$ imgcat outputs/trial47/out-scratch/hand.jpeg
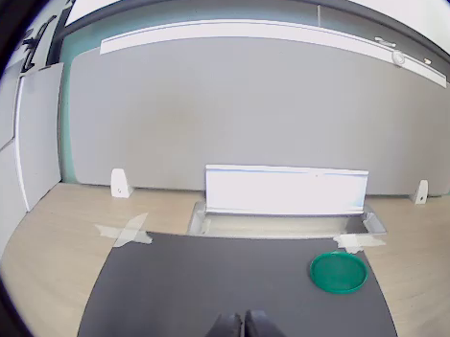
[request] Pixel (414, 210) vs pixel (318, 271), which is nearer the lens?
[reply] pixel (318, 271)
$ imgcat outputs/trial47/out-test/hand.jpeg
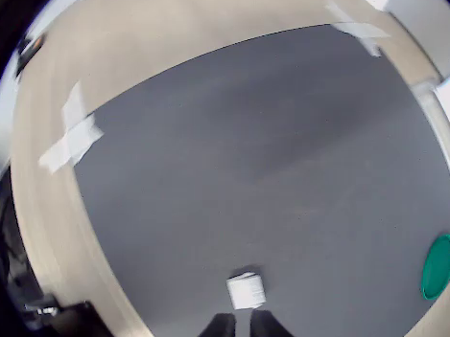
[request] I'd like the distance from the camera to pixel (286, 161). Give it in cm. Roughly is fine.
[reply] 22
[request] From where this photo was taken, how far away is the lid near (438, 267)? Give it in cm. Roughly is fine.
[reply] 20
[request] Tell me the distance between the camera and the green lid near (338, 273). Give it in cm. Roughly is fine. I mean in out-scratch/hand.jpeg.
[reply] 32
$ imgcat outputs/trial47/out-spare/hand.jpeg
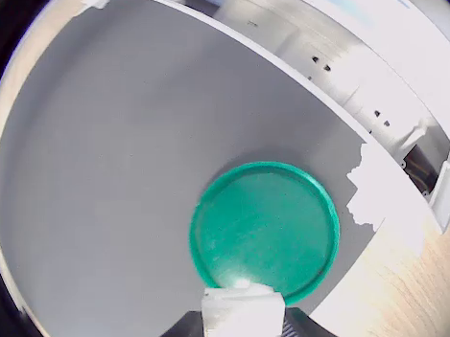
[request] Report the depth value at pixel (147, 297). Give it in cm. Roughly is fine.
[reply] 15
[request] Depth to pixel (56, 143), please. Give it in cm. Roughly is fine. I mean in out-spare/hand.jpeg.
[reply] 17
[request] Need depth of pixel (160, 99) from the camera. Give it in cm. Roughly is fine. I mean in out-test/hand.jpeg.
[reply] 23
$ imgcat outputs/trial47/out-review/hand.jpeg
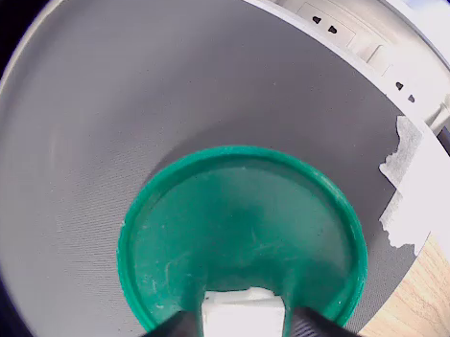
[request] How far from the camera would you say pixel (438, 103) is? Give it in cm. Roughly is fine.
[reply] 15
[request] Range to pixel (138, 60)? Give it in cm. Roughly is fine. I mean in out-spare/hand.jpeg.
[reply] 17
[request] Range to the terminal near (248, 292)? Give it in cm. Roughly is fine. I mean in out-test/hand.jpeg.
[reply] 19
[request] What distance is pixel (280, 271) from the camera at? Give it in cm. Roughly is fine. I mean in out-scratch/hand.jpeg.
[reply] 34
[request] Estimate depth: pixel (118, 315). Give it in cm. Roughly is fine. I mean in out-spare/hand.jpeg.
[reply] 15
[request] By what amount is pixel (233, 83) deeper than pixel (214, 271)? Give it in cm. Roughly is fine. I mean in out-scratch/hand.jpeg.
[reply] 11
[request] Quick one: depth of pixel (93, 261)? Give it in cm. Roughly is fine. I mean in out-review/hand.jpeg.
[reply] 9
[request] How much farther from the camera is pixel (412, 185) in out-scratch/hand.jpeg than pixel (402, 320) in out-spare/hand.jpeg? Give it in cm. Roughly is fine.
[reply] 35
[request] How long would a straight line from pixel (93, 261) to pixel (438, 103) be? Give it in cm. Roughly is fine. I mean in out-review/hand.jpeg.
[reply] 27
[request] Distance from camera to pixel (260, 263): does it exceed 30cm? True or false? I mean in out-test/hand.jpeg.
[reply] False
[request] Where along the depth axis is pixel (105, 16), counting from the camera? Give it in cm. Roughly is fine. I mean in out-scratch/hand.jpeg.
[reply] 44
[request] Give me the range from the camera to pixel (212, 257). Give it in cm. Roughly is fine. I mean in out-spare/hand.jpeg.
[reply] 15
